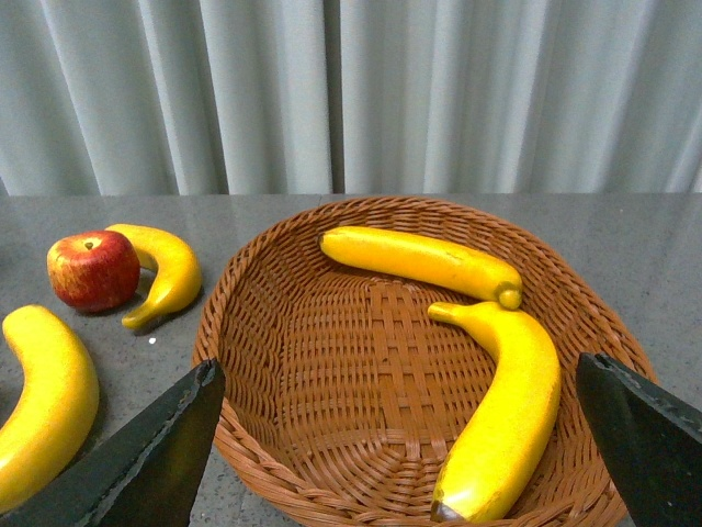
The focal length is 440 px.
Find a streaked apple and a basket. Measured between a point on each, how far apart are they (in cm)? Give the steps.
Streaked apple: pixel (93, 269), depth ≈ 35.7 cm
Basket: pixel (354, 392), depth ≈ 28.9 cm
Offset across the image ≈ 22.9 cm
Depth offset = 35.7 - 28.9 = 6.8 cm
Straight-line distance = √(offset across the image² + depth offset²) = √(22.9² + 6.8²) = 23.9 cm
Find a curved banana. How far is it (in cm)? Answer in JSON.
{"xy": [47, 427], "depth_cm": 23.7}
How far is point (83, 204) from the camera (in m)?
0.62
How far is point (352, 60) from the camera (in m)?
0.56
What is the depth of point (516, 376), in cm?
24.8
